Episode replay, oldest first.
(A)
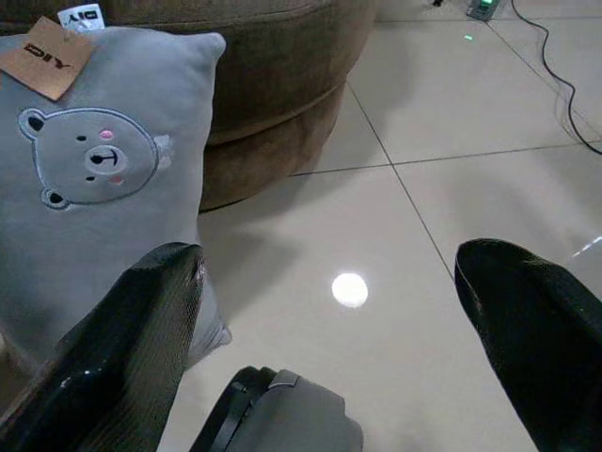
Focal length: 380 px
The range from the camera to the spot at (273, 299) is 59.8 cm.
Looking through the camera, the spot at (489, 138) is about 89.4 cm away.
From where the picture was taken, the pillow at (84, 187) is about 28.2 cm away.
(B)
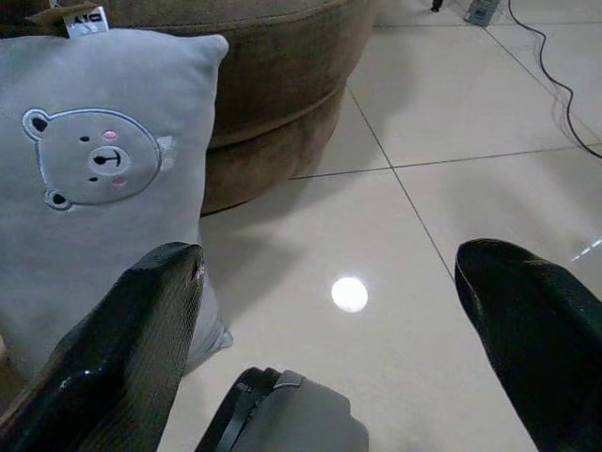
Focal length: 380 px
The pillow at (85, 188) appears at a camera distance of 28.1 cm.
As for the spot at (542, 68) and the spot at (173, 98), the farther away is the spot at (542, 68).
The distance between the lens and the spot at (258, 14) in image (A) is 38.0 cm.
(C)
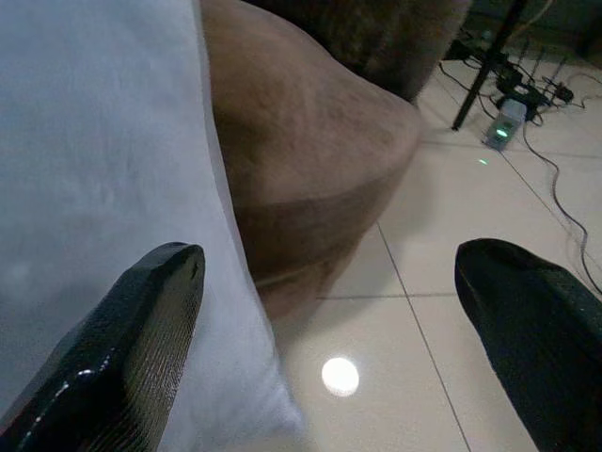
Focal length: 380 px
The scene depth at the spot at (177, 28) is 20.6 cm.
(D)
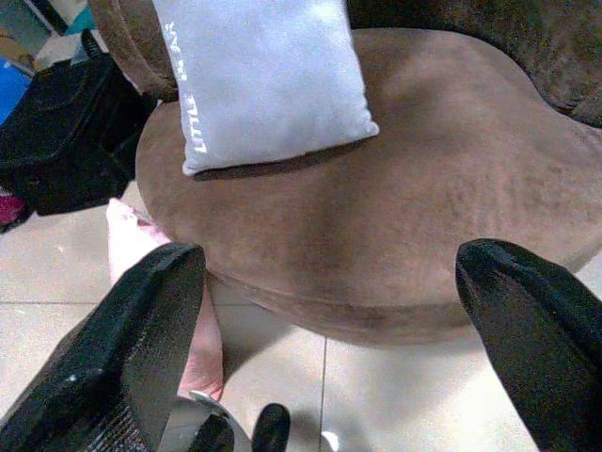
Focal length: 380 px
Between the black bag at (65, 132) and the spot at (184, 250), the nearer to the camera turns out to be the spot at (184, 250).
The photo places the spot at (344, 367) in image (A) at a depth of 55.3 cm.
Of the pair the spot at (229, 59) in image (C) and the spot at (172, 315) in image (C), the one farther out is the spot at (229, 59) in image (C).
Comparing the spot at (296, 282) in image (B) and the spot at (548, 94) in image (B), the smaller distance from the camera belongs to the spot at (296, 282) in image (B).
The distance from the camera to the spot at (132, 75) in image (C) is 18.8 cm.
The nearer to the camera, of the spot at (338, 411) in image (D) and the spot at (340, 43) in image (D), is the spot at (340, 43) in image (D).
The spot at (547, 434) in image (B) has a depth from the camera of 7.1 cm.
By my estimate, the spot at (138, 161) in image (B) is 29.8 cm from the camera.
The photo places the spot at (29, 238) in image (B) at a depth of 28.8 cm.
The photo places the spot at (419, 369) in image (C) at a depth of 68.6 cm.
